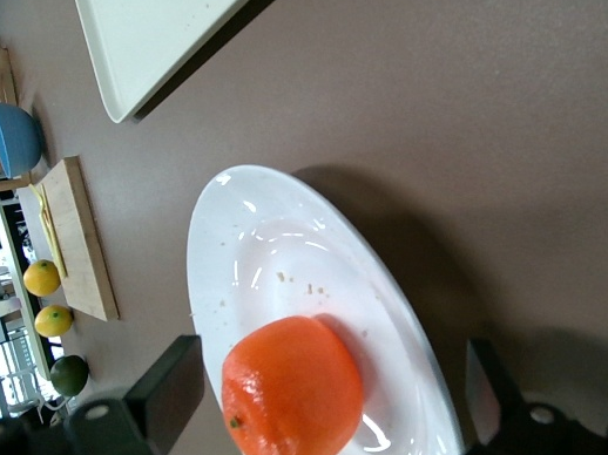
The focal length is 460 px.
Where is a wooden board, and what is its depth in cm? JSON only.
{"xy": [88, 292], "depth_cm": 70.0}
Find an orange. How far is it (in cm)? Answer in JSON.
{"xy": [291, 380], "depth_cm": 20.6}
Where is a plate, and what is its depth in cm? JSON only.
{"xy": [274, 252], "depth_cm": 26.9}
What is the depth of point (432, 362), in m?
0.153
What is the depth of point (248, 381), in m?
0.207
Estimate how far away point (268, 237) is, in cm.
26.4
